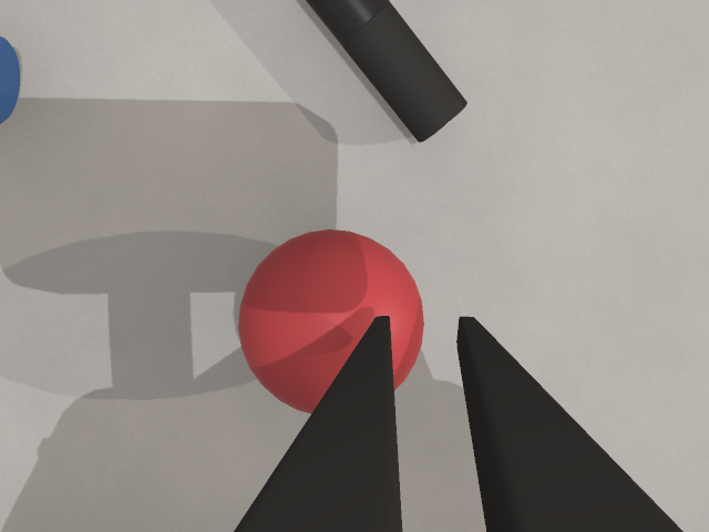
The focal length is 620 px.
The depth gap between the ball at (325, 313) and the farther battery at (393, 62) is 2.1 centimeters.
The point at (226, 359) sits 15.3 centimeters from the camera.
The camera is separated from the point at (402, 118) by 14.3 centimeters.
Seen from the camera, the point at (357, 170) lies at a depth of 15.1 centimeters.
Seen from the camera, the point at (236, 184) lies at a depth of 14.8 centimeters.
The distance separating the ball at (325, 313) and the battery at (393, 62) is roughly 5.9 centimeters.
